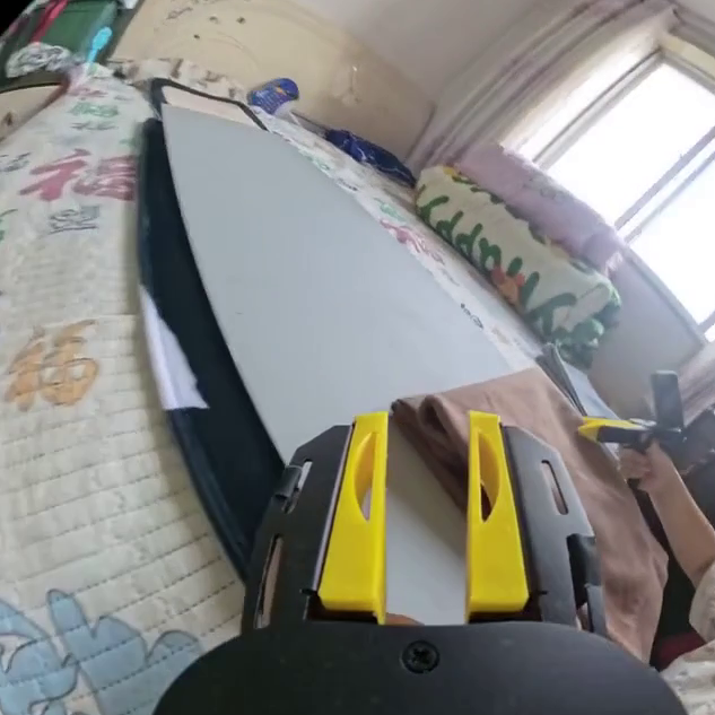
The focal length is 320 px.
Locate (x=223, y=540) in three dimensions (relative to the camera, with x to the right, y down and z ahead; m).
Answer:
(-0.069, 0.083, 0.132)

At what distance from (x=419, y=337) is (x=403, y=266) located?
21.6 centimetres

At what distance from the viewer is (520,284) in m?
0.95

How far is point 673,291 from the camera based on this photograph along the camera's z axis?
1.07m

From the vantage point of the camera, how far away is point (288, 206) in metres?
0.47

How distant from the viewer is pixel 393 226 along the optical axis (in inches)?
30.38

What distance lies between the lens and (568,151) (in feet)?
4.86

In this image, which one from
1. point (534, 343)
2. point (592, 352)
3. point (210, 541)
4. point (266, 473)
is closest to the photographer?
point (210, 541)

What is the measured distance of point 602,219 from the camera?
0.87 metres

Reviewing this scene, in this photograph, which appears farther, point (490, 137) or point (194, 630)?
point (490, 137)

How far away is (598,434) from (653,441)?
8.7cm

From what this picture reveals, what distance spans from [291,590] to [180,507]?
0.11 m

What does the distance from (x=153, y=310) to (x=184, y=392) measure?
0.235ft

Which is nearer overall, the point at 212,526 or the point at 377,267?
the point at 212,526

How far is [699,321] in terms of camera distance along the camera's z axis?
0.96 metres

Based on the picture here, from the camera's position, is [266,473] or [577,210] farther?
[577,210]

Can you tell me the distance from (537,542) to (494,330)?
2.041 feet

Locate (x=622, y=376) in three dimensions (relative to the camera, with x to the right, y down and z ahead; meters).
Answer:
(1.181, 0.044, 1.095)

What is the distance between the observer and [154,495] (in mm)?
136

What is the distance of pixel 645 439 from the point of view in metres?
0.30

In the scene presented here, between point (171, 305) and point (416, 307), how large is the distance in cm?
31.0

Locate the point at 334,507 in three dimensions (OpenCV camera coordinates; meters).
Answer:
(-0.007, 0.039, 0.079)

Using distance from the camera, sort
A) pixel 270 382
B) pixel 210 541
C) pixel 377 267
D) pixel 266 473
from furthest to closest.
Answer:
pixel 377 267
pixel 270 382
pixel 266 473
pixel 210 541
